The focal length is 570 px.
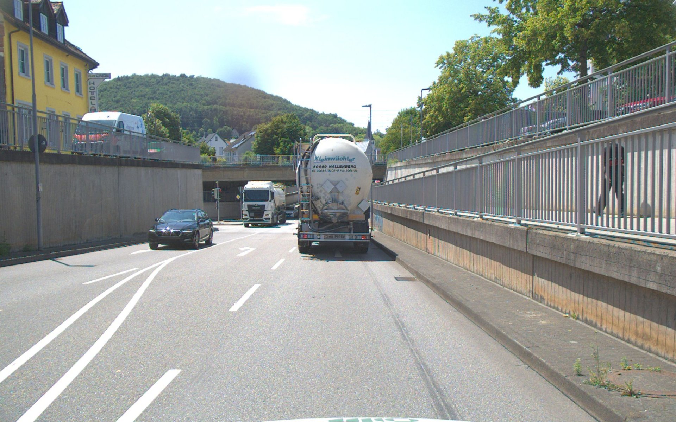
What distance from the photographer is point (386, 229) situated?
31985mm

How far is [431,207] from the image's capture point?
18.1 meters

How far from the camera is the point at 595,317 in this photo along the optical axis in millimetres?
6744

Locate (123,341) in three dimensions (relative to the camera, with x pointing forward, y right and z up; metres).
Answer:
(6.52, -2.52, -1.47)

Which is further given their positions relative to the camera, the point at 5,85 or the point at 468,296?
the point at 5,85

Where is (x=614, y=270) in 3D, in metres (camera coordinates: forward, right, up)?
(6.09, 2.90, -0.64)

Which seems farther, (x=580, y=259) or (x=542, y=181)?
(x=542, y=181)

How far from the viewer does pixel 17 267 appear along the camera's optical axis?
581 inches

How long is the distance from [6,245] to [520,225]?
14.5 meters

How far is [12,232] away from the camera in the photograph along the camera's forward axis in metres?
16.9

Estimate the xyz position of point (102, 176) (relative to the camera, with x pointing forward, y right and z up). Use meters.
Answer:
(23.67, -10.02, 1.24)

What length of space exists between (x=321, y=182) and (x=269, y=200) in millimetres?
32332

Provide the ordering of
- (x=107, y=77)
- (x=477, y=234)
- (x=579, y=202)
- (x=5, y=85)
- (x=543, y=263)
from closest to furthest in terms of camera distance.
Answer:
1. (x=579, y=202)
2. (x=543, y=263)
3. (x=477, y=234)
4. (x=5, y=85)
5. (x=107, y=77)

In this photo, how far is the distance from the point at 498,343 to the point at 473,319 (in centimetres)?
145

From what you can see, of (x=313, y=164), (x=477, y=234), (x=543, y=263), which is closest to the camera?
(x=543, y=263)

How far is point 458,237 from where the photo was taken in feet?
45.6

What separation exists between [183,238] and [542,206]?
15.9m

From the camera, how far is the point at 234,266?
49.9 feet

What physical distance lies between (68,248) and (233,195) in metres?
56.1

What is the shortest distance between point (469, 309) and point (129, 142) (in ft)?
74.5

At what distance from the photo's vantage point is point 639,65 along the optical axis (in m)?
12.4

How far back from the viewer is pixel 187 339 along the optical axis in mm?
6677
